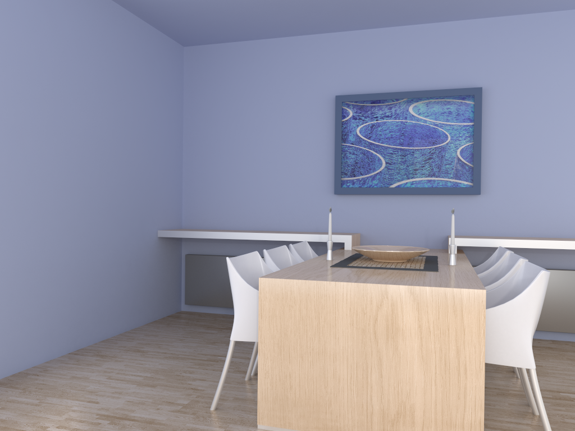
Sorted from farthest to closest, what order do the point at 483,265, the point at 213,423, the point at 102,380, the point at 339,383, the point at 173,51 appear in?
the point at 173,51, the point at 483,265, the point at 102,380, the point at 213,423, the point at 339,383

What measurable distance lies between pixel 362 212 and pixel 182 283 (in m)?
1.98

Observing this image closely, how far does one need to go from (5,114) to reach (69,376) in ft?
5.39

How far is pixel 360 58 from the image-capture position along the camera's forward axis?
455 centimetres

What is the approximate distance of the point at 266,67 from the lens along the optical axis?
190 inches

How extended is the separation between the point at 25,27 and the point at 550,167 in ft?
13.2

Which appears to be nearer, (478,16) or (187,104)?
(478,16)

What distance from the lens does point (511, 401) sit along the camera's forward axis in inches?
108

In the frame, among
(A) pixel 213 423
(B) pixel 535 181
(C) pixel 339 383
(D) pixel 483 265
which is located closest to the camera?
(C) pixel 339 383

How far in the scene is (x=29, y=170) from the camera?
10.5 ft

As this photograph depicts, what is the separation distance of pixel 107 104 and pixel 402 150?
98.1 inches

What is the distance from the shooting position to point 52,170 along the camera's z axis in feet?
11.1

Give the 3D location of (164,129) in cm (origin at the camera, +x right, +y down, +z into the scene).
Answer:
(-117, -82, 475)

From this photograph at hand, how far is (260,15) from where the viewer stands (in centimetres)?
425

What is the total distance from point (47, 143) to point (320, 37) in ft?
8.57

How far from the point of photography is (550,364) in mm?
3424

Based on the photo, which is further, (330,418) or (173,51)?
(173,51)

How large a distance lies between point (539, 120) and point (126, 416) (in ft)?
12.4

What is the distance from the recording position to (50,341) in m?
3.39

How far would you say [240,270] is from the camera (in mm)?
2843

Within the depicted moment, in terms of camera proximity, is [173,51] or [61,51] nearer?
[61,51]

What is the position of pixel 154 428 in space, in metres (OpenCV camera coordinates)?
(-0.63, 1.01, 2.35)

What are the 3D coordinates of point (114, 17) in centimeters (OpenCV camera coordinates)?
(-139, -159, 400)
